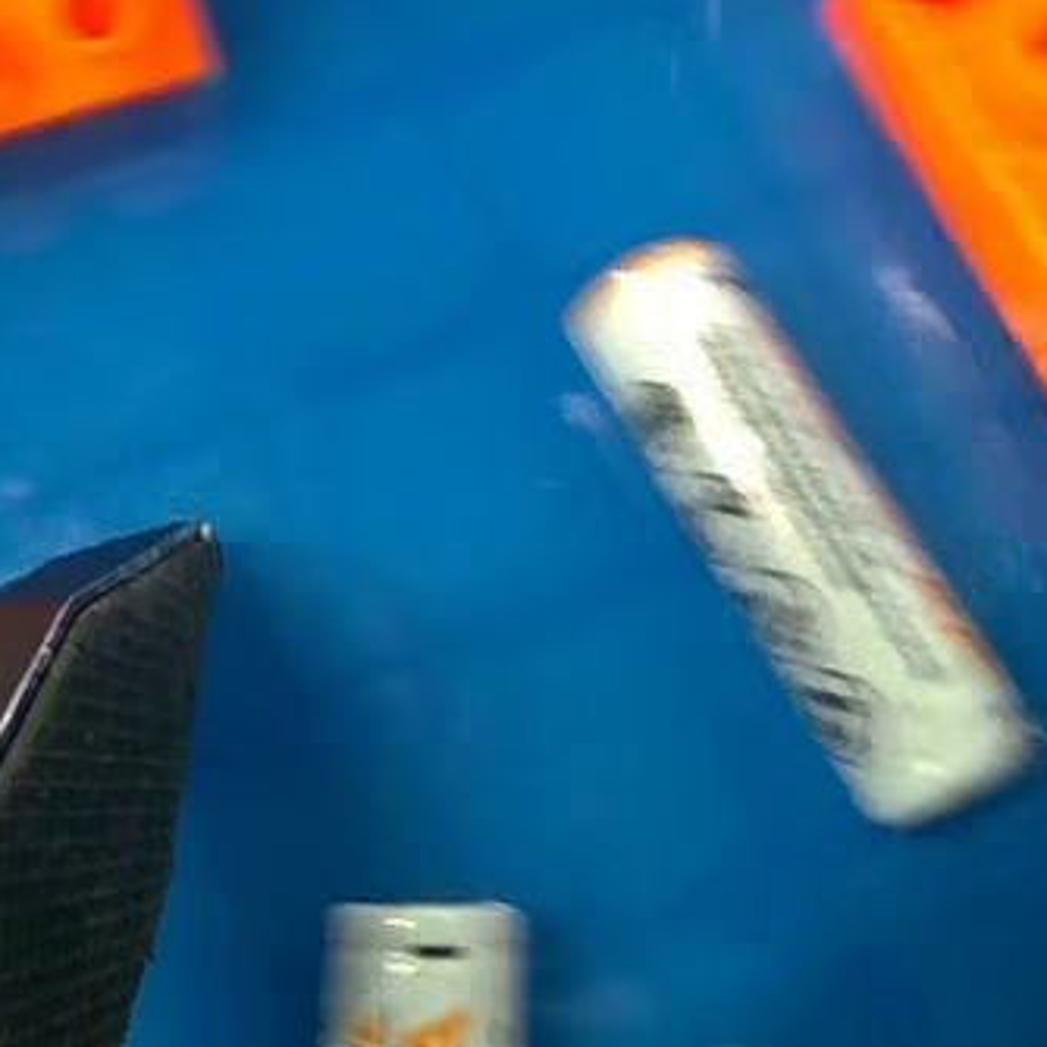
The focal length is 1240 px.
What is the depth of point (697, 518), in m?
0.105
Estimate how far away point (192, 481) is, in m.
0.109
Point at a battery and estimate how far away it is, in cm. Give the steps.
Pixel: (913, 710)
Endpoints: (631, 255), (969, 802)
Size in pixels = √((969 - 631)² + (802 - 255)²) = 643 px
Physical size ≈ 5.1 cm
Distance from the camera = focal length × physical size / size in pixels = 1240 × 5.1 / 643 = 9.8 cm
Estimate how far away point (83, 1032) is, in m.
0.070
